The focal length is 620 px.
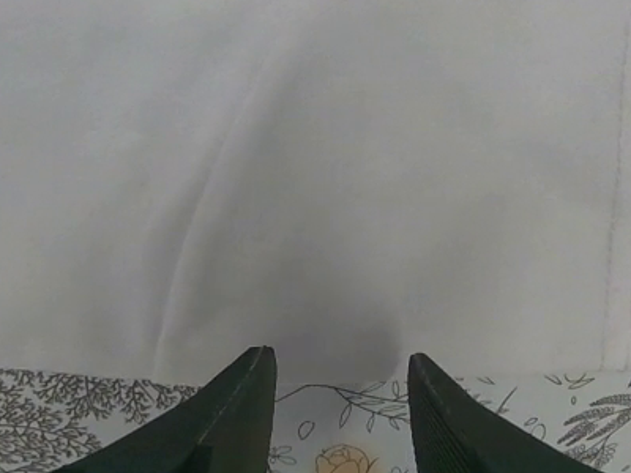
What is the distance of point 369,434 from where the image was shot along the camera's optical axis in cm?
17.5

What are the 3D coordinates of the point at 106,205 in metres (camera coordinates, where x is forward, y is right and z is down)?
(0.141, -0.046, -0.007)

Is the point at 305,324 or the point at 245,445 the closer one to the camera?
the point at 245,445

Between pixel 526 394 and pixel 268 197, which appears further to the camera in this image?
pixel 526 394

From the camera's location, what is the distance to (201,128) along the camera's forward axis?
0.14 meters

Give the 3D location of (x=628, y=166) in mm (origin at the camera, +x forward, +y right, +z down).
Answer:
(145, 75, -17)

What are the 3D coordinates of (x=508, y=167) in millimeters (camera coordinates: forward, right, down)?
(143, 45, -16)

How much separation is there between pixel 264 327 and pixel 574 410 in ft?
0.32

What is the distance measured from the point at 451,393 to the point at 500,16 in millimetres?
77

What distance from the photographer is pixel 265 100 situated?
0.13m

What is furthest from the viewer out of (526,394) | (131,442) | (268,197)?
(526,394)

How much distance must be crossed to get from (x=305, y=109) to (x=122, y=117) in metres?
0.04

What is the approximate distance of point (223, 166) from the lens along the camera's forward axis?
139mm

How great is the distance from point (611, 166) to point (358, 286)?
0.07 meters

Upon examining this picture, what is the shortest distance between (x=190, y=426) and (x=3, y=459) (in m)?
0.11

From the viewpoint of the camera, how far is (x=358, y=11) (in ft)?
0.42

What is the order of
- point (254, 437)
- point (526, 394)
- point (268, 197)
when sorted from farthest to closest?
point (526, 394)
point (268, 197)
point (254, 437)

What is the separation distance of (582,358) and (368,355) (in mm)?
62

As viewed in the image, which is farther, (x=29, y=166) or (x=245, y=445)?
(x=29, y=166)

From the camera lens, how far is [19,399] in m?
0.16

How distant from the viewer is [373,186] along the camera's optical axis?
143 mm

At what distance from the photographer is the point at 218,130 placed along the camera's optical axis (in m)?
0.14

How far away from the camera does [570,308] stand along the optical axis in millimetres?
161
